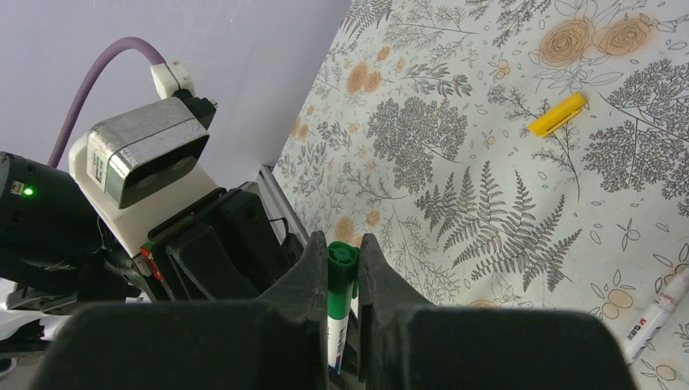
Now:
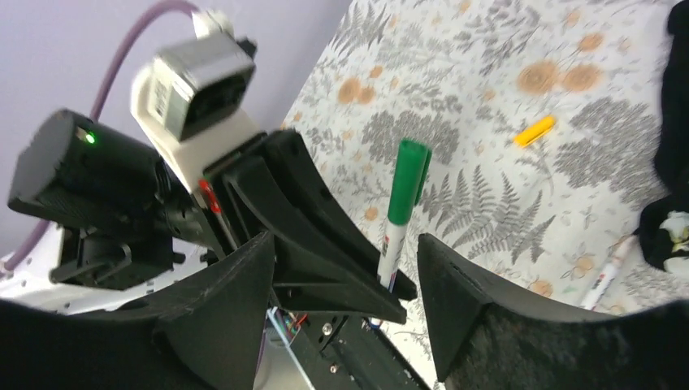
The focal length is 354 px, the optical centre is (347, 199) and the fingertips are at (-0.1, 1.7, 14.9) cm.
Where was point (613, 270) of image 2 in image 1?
[660, 315]
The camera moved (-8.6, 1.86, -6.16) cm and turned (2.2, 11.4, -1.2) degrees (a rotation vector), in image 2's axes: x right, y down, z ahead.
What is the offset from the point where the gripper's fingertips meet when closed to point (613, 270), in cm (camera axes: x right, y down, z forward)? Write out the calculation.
In image 1: (660, 315)
Lens distortion: small
Corrected for the turn = (660, 315) rotated by (-2.2, -11.4, 1.2) degrees = (553, 319)
Shift in x = 553 - 613 = -60 px
Pixels from centre = 553 - 347 = 206 px
Depth = (focal length × move right - pixels from centre × move ahead) / shift = (354 × (-8.6) - 206 × (-6.16)) / (-60) = (-3044.4 - (-1268.96)) / (-60) = -1775.44 / (-60) = 29.6 cm
Right of the camera ≈ 22.6 cm
Down from the camera ≈ 6.1 cm
From the fingertips = (right, down, depth) - fingertips = (22.6, 6.1, 29.6) - (-0.1, 1.7, 14.9) = (22.7, 4.4, 14.7) cm
Would closing now pinch that exact spot? no
